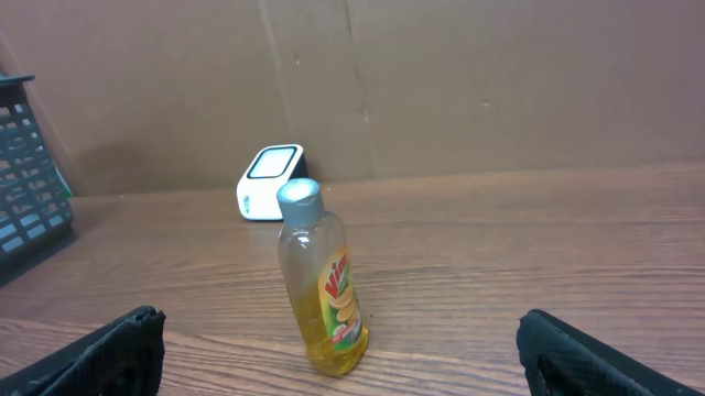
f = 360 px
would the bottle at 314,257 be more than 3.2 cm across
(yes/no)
yes
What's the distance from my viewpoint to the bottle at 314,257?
about 25 cm
